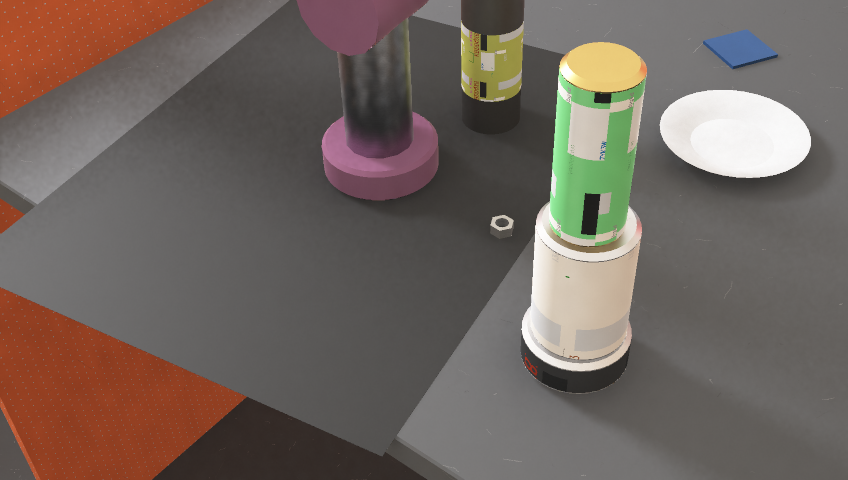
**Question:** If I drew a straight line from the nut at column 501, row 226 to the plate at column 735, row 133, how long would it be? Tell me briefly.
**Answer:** The distance is about 27.1 cm.

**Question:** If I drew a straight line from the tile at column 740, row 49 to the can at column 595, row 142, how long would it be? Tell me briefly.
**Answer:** The distance is about 57.4 cm.

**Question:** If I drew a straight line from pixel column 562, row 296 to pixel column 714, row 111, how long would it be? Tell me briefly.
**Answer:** The distance is about 40.9 cm.

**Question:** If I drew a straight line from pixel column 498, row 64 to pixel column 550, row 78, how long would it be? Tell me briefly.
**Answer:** The distance is about 14.3 cm.

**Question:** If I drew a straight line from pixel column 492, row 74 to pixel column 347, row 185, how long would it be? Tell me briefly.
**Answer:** The distance is about 17.8 cm.

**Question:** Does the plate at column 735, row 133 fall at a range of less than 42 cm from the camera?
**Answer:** no

